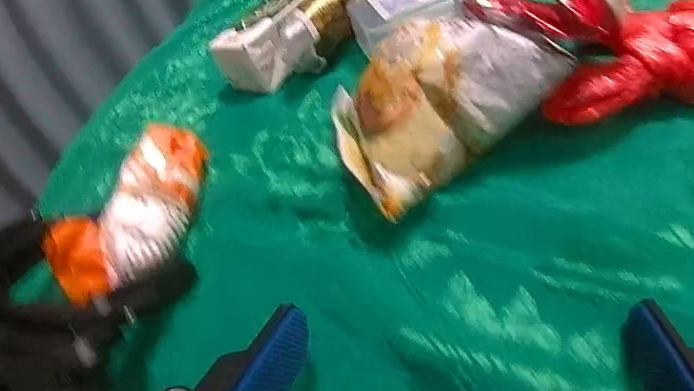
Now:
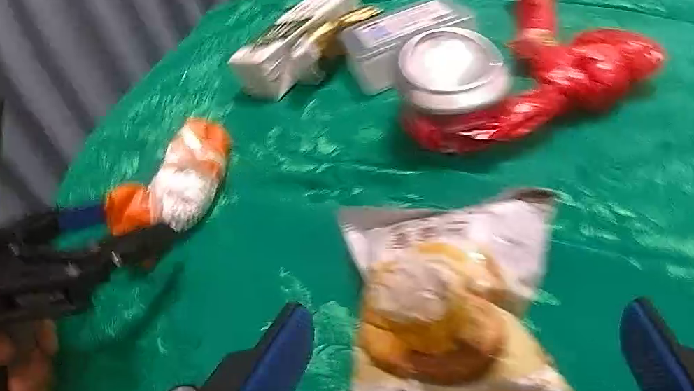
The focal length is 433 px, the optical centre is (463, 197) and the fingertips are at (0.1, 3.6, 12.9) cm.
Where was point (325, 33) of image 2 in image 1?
[327, 6]
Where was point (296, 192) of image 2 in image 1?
[290, 225]
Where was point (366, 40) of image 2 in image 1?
[379, 12]
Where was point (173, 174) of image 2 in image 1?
[127, 201]
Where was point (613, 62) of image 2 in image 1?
out of view
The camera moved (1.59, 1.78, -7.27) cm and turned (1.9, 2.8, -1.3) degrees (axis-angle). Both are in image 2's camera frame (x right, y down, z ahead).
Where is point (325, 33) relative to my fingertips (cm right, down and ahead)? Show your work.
Match in image 1: (327, 6)
Lens distortion: too large to triangulate
Depth ~ 28.9 cm
Right of the camera ~ -10.1 cm
Down from the camera ~ -12.0 cm
Offset = (right, down, depth) - fingertips = (-10.1, -12.0, 28.9) - (0.1, 3.6, 12.9) = (-10.2, -15.6, 16.0) cm
Between the fingers? no
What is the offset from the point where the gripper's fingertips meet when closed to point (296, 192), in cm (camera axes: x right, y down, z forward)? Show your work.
Match in image 1: (290, 225)
Lens distortion: small
Corrected for the turn = (290, 225) rotated by (-1.9, -2.8, 1.3) degrees = (264, 236)
Shift in y = 236 - 192 = 44 px
Pixels from centre = 236 - 197 = 39 px
Depth = (focal length * move down - pixels from centre * move ahead) / shift = (433 * 1.78 - 39 * (-7.27)) / 44 = (770.74 - (-283.53)) / 44 = 1054.27 / 44 = 24.0 cm
Right of the camera ~ -9.8 cm
Down from the camera ~ -0.3 cm
Offset = (right, down, depth) - fingertips = (-9.8, -0.3, 24.0) - (0.1, 3.6, 12.9) = (-9.9, -3.9, 11.1) cm
Between the fingers? no
